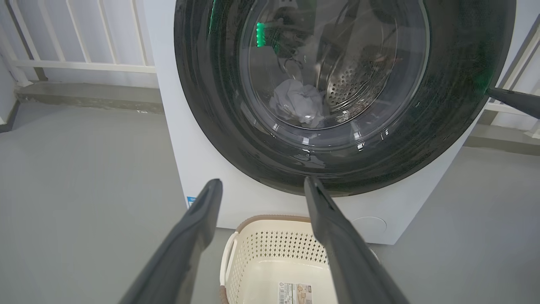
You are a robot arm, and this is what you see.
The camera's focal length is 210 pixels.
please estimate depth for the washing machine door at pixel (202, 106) around 13.3 in
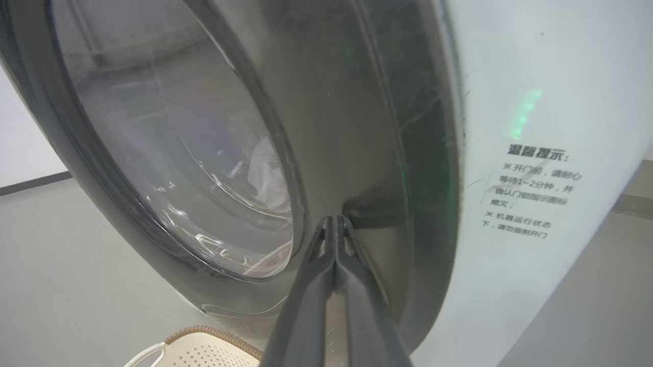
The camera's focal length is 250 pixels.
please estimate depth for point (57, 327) around 21.7 in
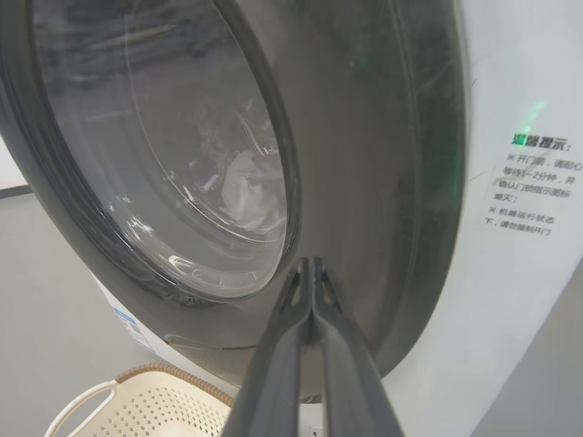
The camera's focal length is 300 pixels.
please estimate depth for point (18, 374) around 22.2 in
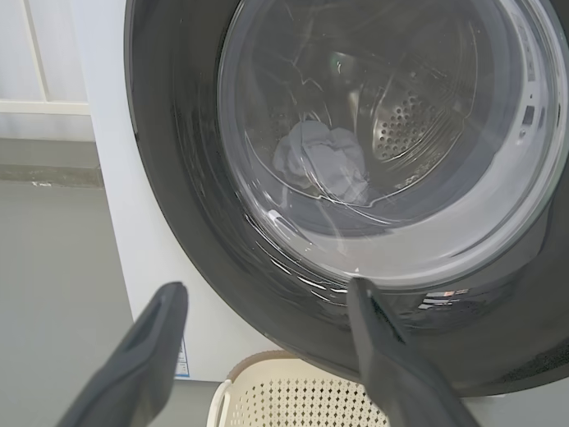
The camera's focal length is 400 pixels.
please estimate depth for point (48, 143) around 48.0 in
